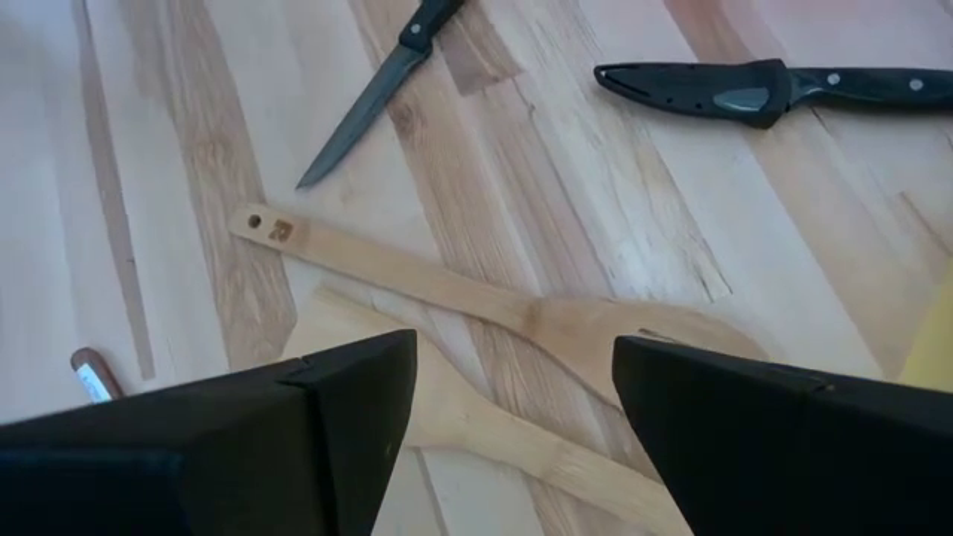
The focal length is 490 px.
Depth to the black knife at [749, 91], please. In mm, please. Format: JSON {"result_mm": 252}
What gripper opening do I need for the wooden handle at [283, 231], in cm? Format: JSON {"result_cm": 2}
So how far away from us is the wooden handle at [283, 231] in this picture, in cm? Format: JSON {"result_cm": 28}
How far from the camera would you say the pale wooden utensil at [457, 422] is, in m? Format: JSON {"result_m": 0.25}
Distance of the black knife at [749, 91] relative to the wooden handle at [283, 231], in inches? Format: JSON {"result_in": 11}
